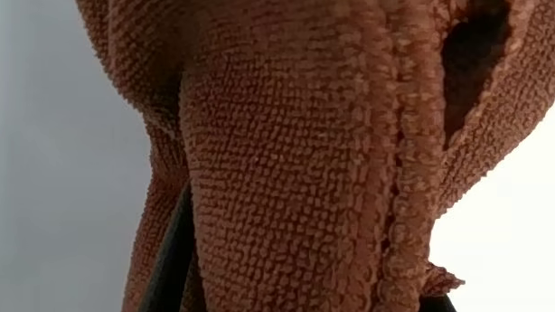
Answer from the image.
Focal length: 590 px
Estimate depth: point (14, 129).
Answer:
~9.2 inches
Depth to point (61, 38), please.
Answer:
~9.4 inches
Guess how far point (550, 129) is from the lens.
Answer:
~10.7 inches
Based on this photo, what's the distance between point (539, 192) and point (61, 38)?
Answer:
~8.5 inches
Less than 14 inches between the lens and point (506, 282)? (yes/no)
Answer:
yes
In this photo, does point (532, 268) lie less than 20 inches from the point the shot was taken from? (yes/no)
Answer:
yes
Determine the distance from point (506, 282) to point (550, 129).
Answer:
~2.8 inches
Give me the depth of point (539, 192).
Answer:
~10.6 inches
